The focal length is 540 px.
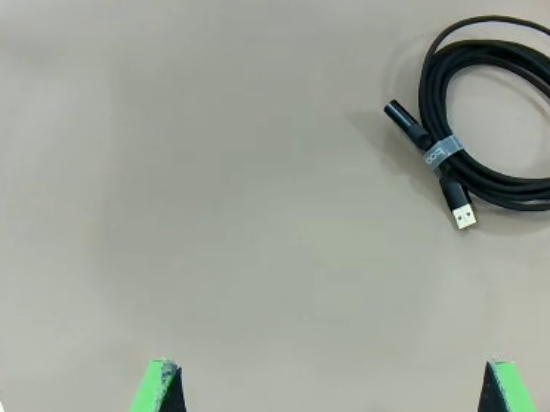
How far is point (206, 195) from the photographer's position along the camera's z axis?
322mm

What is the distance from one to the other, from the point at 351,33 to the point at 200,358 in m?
0.24

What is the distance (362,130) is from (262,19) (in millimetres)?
114

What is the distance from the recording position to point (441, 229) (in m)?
0.31

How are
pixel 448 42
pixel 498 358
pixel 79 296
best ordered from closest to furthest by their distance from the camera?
pixel 498 358 < pixel 79 296 < pixel 448 42

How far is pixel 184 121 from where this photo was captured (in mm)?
341

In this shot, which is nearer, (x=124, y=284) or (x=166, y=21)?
(x=124, y=284)

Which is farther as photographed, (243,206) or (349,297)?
(243,206)

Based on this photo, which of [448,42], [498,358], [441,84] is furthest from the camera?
[448,42]

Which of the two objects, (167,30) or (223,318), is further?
(167,30)

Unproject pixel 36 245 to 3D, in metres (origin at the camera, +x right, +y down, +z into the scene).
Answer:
(-0.153, 0.024, 0.317)

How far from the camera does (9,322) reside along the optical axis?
300 millimetres

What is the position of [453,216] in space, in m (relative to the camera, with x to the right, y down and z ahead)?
(0.107, 0.006, 0.309)

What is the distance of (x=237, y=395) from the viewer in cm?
27.9

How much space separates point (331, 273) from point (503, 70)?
0.631ft

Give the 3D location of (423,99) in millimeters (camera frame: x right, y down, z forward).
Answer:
(92, -68, 321)

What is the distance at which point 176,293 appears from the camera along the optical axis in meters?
0.30

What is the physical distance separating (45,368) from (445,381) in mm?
234

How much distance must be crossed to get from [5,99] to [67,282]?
0.510ft

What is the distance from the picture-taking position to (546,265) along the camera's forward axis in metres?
0.29

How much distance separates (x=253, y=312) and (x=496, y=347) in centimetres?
14.1

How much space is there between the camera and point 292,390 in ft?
0.92

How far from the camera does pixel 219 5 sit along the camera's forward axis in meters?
0.38
